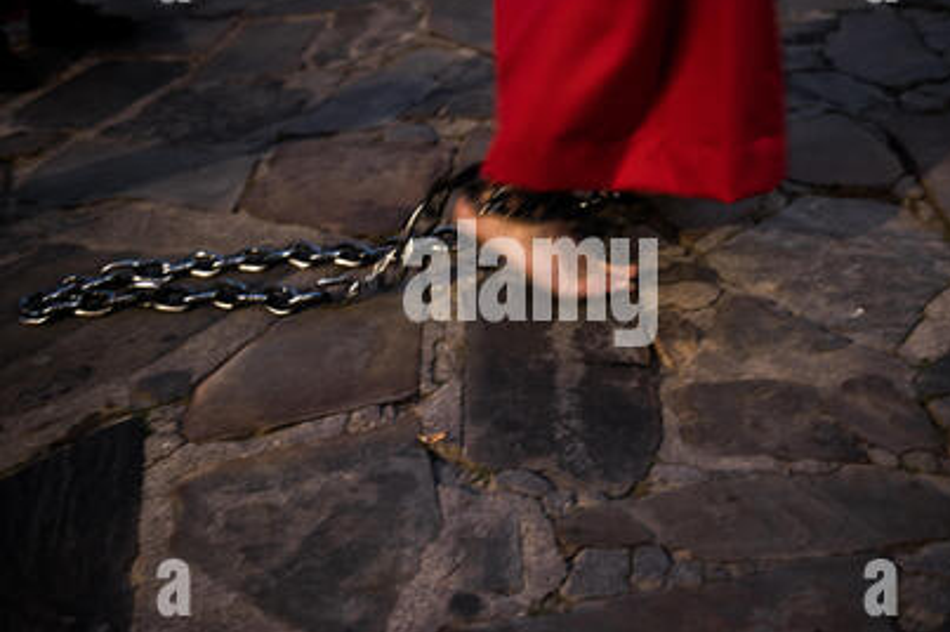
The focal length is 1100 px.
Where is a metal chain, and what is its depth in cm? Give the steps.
Pixel: (255, 258)
Endpoints: (20, 314), (609, 196)
Size in pixels = √((609 − 20)² + (314 − 196)²) = 601 px
Actual size ≈ 80.0 cm
Depth = focal length × actual size ÷ size in pixels = 1100 × 80.0 ÷ 601 = 146.4 cm
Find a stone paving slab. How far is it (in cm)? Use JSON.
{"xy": [809, 515], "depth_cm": 110.3}
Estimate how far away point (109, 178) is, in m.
1.857
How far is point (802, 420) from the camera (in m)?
1.205
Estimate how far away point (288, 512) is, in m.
1.148
